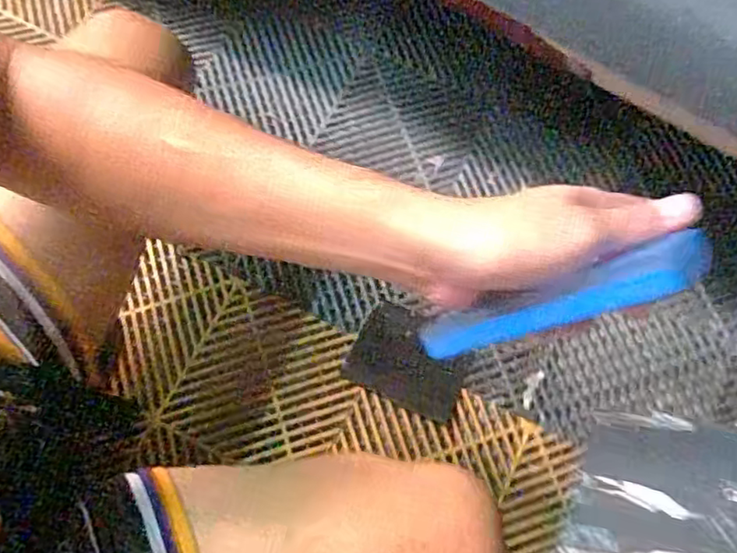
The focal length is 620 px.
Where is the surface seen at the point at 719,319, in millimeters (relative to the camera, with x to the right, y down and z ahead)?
(423, 52, 746)

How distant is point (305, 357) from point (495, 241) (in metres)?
0.495

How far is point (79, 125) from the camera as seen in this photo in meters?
0.312

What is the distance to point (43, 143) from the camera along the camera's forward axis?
31.6cm

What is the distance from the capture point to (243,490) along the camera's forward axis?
1.432 ft

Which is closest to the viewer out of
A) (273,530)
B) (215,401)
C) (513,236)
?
(513,236)

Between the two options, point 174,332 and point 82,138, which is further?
point 174,332

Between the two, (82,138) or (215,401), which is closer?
(82,138)

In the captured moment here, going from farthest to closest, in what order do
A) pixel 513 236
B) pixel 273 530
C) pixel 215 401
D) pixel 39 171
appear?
pixel 215 401
pixel 273 530
pixel 39 171
pixel 513 236

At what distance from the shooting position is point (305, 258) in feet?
1.103

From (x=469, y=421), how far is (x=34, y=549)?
1.554ft

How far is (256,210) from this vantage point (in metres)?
0.321

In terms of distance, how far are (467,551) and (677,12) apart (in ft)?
1.299

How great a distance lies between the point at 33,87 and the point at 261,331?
1.607 feet

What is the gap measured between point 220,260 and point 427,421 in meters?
0.323

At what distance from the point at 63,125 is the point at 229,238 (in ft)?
0.325

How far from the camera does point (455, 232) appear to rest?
11.73 inches

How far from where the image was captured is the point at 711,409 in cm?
76.0

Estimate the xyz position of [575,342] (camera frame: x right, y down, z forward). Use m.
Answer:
(0.254, 0.081, 0.760)

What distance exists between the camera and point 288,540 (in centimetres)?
39.5

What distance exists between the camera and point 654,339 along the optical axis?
763mm

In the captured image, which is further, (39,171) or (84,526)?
(84,526)

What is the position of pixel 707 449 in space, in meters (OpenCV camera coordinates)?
(0.427, 0.219, 0.781)
